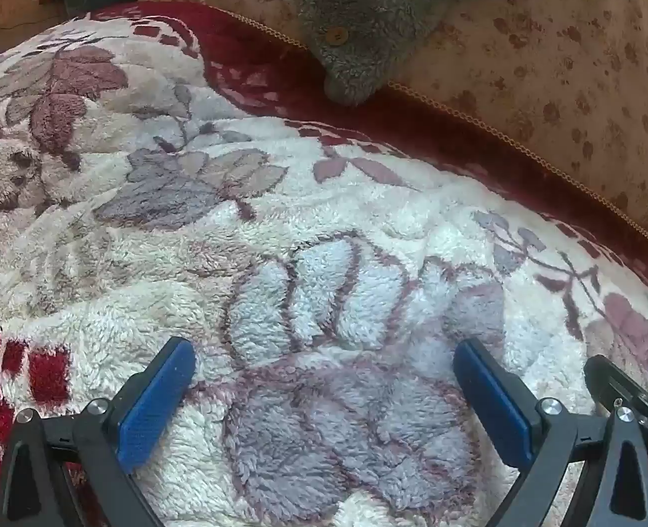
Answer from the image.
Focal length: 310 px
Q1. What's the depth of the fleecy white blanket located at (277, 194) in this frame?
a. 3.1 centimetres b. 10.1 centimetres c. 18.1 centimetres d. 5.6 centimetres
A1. c

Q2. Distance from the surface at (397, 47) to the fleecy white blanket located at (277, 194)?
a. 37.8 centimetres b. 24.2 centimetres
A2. b

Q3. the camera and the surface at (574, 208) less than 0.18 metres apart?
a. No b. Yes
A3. a

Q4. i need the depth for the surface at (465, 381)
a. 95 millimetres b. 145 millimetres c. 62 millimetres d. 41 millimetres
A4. a

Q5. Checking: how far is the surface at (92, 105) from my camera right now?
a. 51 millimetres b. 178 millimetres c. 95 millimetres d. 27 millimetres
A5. b

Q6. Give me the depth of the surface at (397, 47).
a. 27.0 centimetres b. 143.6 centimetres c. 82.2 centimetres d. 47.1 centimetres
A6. a

